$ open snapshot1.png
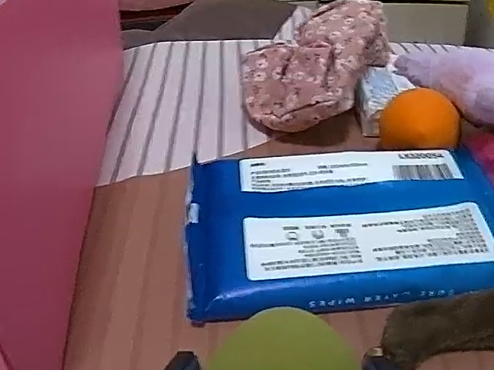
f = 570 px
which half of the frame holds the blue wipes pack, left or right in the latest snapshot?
right
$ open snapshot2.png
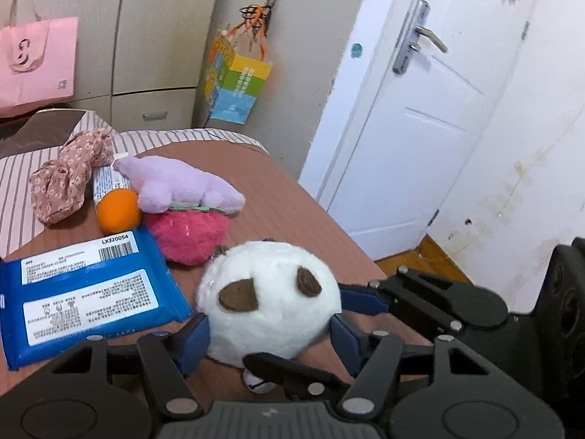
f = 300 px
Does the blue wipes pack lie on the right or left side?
left
